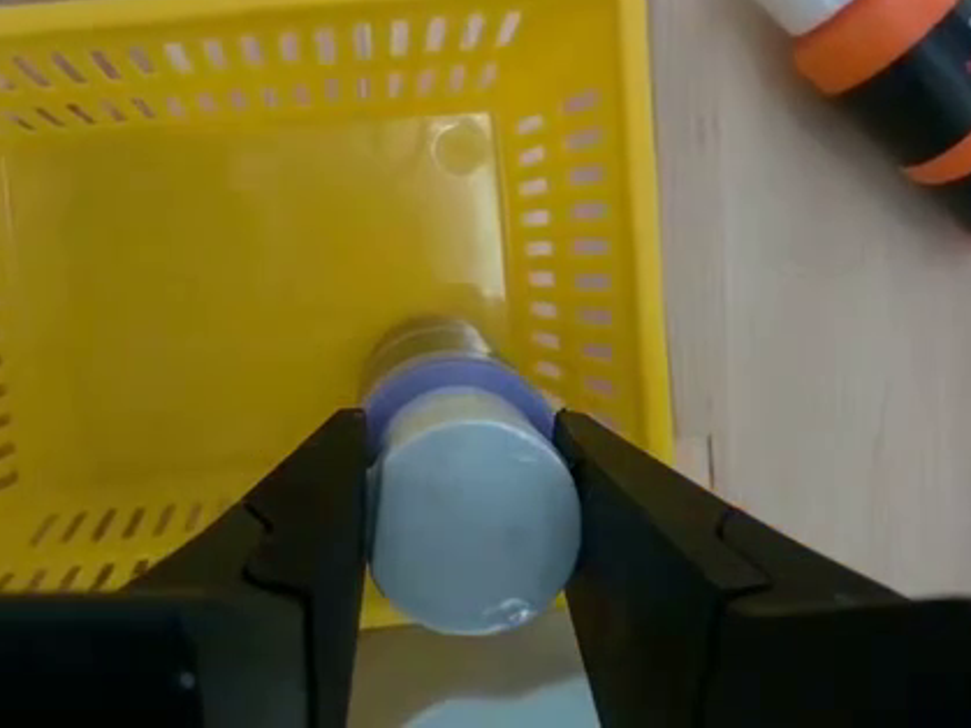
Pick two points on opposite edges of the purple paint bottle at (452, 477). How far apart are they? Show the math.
True size ~ 2.3 cm
Opposite edges: (373, 481), (569, 472)
Size in the image = sqrt((569 - 373)**2 + (481 - 472)**2) = 196 px
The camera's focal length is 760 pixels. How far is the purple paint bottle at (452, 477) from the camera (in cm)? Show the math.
Depth = focal length * true size / size in the image = 760 * 2.3 / 196 = 8.9 cm
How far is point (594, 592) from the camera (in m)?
0.08
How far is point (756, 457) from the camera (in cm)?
19.7
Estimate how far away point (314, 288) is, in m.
0.19
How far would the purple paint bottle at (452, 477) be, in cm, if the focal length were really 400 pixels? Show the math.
Depth = focal length * true size / size in the image = 400 * 2.3 / 196 = 4.7 cm
